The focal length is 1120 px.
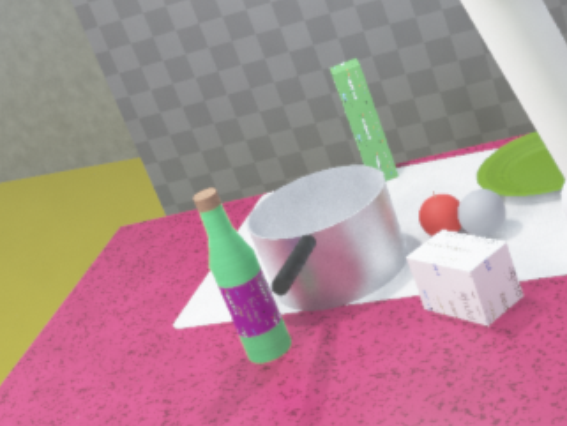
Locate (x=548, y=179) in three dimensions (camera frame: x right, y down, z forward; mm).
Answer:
(377, -48, 1598)

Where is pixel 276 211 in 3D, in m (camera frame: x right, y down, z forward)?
(-0.010, -0.003, 1.618)

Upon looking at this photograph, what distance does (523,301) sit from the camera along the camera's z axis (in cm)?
134.3

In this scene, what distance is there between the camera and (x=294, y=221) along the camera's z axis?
1.64 m

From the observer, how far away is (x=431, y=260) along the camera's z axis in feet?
4.42

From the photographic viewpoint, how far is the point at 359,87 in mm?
1740

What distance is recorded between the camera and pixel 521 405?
1166mm

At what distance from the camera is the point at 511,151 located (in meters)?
1.71

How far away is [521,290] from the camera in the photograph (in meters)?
1.35

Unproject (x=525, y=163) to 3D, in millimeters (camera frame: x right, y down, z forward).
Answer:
(360, -74, 1671)

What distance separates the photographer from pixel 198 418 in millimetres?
1369

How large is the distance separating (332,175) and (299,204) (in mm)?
65

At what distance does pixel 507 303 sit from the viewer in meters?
1.34
